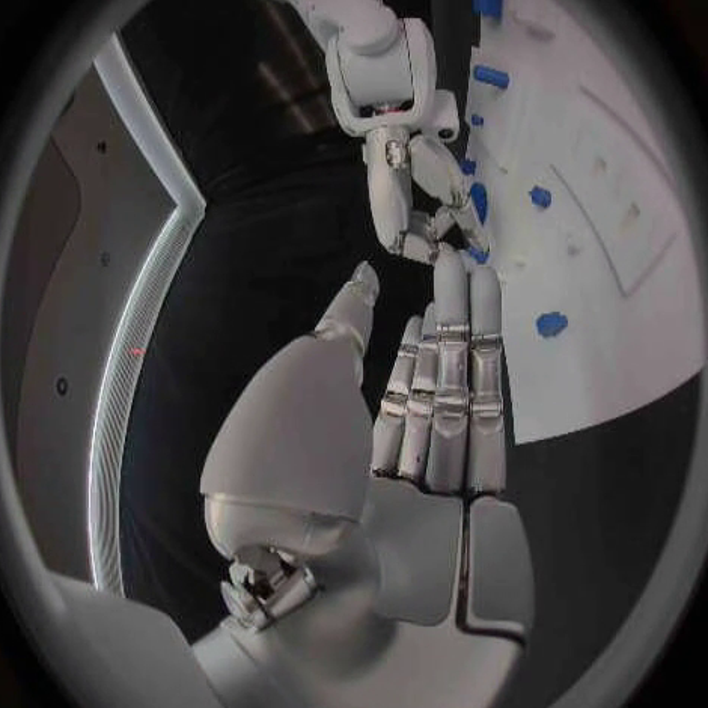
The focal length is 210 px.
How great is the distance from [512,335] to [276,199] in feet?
3.848

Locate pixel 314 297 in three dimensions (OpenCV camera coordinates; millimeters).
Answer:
(-139, -158, 701)

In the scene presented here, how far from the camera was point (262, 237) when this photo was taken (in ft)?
2.841

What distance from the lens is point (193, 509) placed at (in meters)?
0.503

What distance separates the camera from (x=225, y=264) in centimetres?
86.5

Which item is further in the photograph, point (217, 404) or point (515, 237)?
point (217, 404)

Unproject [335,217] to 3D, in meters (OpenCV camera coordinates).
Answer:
(-0.081, -0.473, 0.818)

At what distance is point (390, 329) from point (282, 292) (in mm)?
417

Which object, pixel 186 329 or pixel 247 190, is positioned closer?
pixel 186 329

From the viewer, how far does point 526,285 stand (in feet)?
0.513

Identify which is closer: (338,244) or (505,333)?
(505,333)

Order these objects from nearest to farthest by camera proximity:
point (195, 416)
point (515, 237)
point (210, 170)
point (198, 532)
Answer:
1. point (515, 237)
2. point (198, 532)
3. point (195, 416)
4. point (210, 170)

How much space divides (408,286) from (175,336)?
3.561 feet

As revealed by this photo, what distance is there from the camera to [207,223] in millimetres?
1059

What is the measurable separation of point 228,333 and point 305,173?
83.5cm

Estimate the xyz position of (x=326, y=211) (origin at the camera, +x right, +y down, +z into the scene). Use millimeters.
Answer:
(-125, -514, 842)

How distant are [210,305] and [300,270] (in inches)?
18.20

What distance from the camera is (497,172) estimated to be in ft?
0.607

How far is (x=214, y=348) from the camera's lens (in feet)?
2.355

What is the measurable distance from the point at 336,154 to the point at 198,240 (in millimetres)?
956

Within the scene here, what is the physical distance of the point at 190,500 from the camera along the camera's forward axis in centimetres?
51.8

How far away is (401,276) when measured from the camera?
0.666 m

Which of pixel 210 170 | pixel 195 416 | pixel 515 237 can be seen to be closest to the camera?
pixel 515 237
